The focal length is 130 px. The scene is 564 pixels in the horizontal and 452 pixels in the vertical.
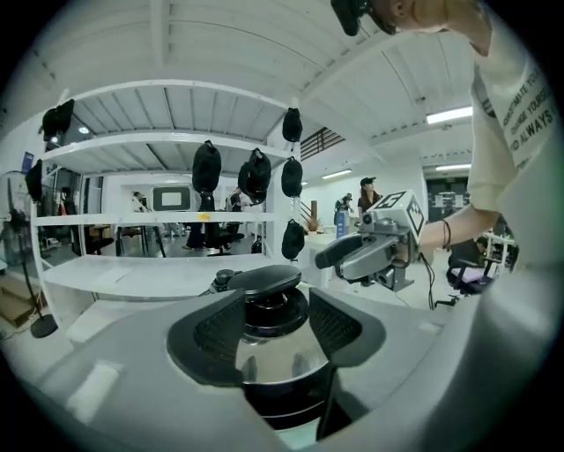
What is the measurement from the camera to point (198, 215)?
618 millimetres

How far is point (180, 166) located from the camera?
92.8 cm

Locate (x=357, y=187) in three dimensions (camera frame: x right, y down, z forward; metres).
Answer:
(2.621, -1.187, 3.972)

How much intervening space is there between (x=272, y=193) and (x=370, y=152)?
124.06 inches

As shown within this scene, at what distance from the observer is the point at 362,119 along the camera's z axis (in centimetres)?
194.8

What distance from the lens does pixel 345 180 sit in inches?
169.53

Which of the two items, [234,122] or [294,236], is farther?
[234,122]

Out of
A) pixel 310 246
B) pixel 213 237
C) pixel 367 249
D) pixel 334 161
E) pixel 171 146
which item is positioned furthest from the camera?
pixel 334 161

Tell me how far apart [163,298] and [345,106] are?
3.22 m

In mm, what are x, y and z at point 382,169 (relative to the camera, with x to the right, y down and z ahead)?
(3160, -1656, 3303)

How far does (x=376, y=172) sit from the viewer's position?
343.8 centimetres

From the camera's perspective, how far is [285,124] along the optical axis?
800 mm

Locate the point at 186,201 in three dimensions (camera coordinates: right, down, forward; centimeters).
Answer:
(-57.5, -13.6, 73.8)

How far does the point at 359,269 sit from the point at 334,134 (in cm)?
467.7

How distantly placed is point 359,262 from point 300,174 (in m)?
0.76

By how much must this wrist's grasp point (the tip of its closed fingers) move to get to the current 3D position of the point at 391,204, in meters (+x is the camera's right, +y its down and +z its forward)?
(0.176, -0.084, 0.068)

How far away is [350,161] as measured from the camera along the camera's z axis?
3.92 meters

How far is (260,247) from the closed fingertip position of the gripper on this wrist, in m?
1.57

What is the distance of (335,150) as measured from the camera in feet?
11.68

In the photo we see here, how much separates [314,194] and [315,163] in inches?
51.13

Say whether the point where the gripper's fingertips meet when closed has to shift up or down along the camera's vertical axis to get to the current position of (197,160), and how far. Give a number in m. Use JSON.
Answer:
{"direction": "up", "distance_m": 0.349}

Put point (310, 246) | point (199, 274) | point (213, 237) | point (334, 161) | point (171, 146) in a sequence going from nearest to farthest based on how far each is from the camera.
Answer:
1. point (171, 146)
2. point (199, 274)
3. point (310, 246)
4. point (213, 237)
5. point (334, 161)

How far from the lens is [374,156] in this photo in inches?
127.66

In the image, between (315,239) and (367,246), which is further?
(315,239)

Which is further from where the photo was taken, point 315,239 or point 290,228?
point 315,239

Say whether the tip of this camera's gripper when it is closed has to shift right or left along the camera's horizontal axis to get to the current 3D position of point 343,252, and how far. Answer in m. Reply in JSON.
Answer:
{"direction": "right", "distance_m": 0.105}

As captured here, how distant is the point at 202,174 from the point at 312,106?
2150 mm
